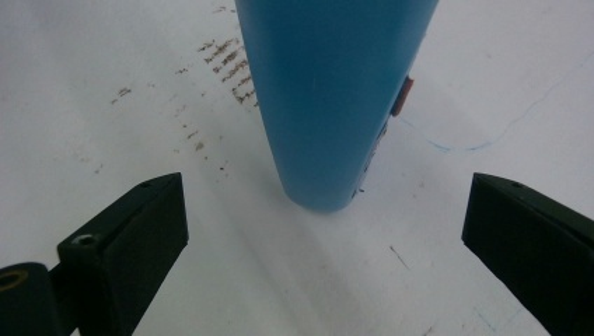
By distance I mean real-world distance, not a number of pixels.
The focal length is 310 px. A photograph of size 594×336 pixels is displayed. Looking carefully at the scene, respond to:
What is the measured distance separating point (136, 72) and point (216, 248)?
145 mm

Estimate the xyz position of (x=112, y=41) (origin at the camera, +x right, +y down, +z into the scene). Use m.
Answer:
(-0.143, -0.098, 0.235)

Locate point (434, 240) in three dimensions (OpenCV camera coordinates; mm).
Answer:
(79, 41, 173)

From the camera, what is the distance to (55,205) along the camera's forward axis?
7.62 inches

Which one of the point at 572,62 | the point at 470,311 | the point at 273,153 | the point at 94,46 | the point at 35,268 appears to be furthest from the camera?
the point at 94,46

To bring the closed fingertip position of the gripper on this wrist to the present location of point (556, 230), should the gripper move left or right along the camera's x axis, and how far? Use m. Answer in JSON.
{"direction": "right", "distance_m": 0.048}

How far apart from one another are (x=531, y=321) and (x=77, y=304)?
0.654ft

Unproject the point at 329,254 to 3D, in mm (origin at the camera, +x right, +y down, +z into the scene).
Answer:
(19, 49, 174)

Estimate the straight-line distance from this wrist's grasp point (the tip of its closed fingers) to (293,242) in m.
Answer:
0.075

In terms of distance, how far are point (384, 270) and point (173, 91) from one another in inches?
7.20

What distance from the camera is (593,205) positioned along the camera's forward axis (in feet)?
0.570

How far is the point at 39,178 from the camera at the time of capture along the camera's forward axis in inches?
7.88

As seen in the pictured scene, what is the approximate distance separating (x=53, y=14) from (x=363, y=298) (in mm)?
318

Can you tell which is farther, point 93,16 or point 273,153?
point 93,16

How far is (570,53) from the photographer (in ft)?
0.680

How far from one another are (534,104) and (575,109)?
0.079 feet

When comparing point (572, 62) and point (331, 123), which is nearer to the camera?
point (331, 123)

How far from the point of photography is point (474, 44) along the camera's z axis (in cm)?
21.5

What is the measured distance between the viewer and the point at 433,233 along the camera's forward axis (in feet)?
0.572

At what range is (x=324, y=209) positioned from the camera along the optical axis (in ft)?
0.560

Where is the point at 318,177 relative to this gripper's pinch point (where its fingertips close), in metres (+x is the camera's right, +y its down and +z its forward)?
(0.000, -0.003, 0.010)

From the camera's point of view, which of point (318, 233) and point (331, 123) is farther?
point (318, 233)

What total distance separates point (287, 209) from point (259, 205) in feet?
0.057

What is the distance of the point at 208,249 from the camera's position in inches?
7.03

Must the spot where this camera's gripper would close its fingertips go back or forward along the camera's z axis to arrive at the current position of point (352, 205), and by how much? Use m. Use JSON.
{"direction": "forward", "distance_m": 0.070}

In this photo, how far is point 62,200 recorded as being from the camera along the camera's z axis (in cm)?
19.4

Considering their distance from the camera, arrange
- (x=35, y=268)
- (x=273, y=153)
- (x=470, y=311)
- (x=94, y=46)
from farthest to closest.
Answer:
(x=94, y=46), (x=470, y=311), (x=273, y=153), (x=35, y=268)
